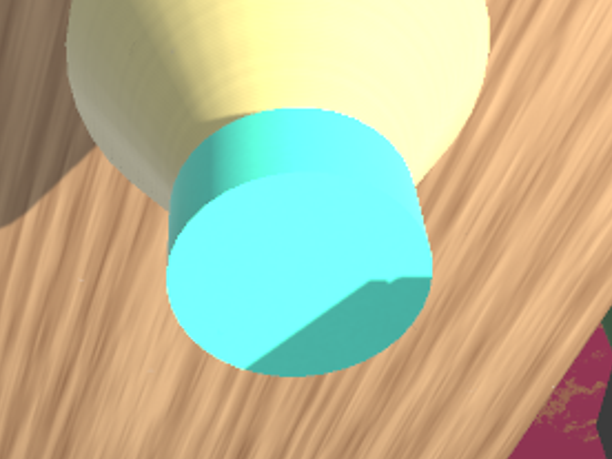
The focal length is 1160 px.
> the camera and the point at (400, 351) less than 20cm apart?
No
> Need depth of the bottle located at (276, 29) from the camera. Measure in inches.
Approx. 5.5in
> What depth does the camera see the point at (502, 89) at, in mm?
Approx. 310mm
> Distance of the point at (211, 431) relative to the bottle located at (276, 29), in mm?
Approx. 259mm
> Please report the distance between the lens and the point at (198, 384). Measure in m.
Approx. 0.368m
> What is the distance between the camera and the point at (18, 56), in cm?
Approx. 29.3cm
